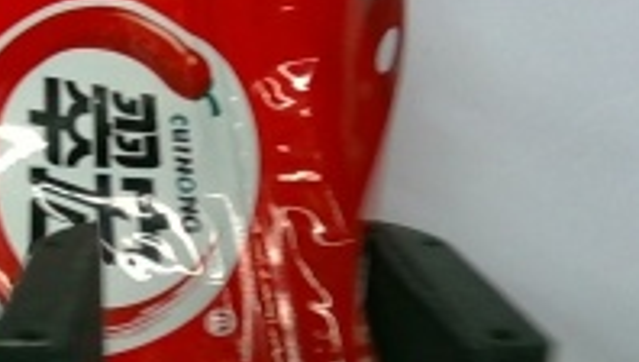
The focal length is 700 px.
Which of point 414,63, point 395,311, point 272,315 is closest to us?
point 395,311

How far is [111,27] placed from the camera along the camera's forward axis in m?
0.156

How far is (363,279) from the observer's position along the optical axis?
0.385 ft

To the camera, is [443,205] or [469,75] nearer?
[443,205]

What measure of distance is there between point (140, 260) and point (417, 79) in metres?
0.080

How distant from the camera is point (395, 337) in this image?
9.0cm

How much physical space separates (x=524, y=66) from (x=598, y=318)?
0.062 m

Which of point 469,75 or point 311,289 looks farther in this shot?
point 469,75

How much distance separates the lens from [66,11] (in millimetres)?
157

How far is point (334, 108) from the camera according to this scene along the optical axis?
149mm

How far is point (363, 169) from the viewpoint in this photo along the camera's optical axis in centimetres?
13.9

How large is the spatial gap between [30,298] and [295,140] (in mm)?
77

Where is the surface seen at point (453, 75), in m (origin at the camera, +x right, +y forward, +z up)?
(0.029, 0.172, 0.024)

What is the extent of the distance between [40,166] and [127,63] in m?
0.032

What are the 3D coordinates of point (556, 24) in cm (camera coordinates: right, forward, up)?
(5.6, 18.8, 3.7)

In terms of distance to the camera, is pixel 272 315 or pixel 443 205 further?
pixel 443 205

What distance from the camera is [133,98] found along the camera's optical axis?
14.7cm

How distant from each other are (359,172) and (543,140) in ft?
0.164

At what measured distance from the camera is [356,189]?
0.449ft

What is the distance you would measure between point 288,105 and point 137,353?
0.061 metres

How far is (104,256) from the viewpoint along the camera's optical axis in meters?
0.125

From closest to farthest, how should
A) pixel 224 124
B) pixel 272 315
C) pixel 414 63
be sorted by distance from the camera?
pixel 272 315
pixel 224 124
pixel 414 63

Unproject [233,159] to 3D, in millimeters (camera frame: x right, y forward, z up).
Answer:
(-17, 140, 4)
